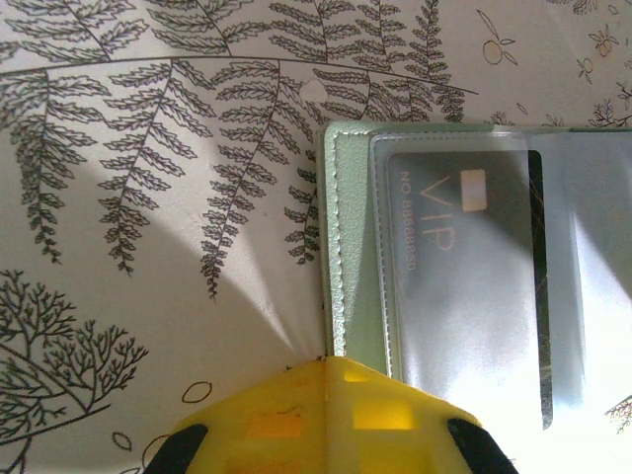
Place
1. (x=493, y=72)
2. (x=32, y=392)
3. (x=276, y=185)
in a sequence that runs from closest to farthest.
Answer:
(x=32, y=392)
(x=276, y=185)
(x=493, y=72)

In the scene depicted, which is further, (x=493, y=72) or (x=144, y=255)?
(x=493, y=72)

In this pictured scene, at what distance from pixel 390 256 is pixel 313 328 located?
26 mm

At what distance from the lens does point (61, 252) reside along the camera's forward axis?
0.07m

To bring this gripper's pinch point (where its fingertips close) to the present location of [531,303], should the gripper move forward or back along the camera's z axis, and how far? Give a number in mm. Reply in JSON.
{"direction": "forward", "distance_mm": 20}

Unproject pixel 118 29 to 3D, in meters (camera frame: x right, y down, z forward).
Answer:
(-0.041, -0.042, 0.077)

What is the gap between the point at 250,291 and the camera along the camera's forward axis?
88 millimetres

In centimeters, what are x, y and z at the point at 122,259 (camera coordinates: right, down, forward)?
(-3.9, 0.4, 7.7)

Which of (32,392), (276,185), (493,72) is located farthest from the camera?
(493,72)

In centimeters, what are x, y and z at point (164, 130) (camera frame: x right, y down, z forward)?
(-3.3, -2.2, 8.0)

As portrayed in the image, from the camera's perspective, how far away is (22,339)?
70mm

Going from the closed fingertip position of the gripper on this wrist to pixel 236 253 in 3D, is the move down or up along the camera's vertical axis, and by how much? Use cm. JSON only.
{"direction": "up", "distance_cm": 3.1}

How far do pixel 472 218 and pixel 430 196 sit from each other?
1.5cm

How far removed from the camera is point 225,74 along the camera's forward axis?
86mm

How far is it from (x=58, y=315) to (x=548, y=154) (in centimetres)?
13.4

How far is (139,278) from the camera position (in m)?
0.08

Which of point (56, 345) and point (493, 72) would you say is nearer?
point (56, 345)

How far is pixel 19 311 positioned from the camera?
69mm

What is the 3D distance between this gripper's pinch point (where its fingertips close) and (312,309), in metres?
0.02

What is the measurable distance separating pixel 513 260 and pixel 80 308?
0.11 meters

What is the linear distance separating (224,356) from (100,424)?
1.04 inches

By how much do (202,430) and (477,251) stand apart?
0.08 meters

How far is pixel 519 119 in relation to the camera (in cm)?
12.9

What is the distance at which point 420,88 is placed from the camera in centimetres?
11.0

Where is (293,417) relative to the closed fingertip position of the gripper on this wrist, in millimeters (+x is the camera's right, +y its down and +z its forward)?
(-7, -1, -23)

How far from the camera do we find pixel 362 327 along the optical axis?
0.311 feet

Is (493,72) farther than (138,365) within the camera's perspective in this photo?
Yes
